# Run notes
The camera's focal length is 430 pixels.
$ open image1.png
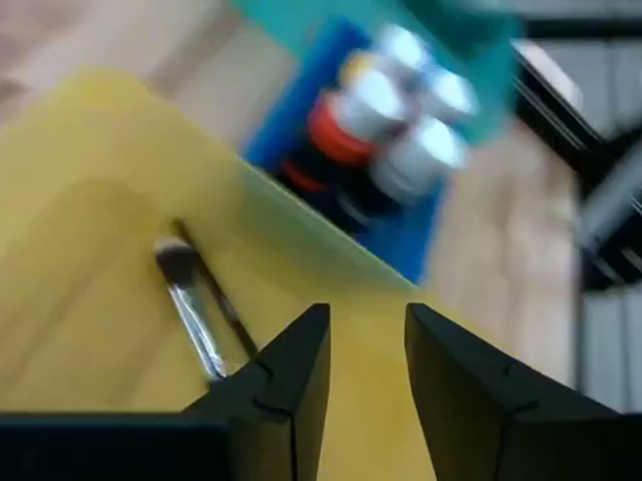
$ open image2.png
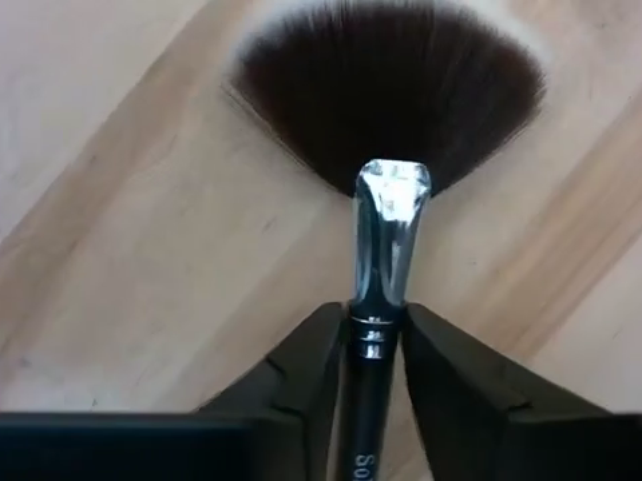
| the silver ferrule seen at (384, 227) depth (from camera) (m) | 0.084 |
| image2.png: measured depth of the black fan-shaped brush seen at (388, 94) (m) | 0.088 |
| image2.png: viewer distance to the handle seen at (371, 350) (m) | 0.091 |
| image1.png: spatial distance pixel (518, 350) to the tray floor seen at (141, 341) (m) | 0.285 |
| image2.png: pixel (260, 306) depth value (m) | 0.095 |
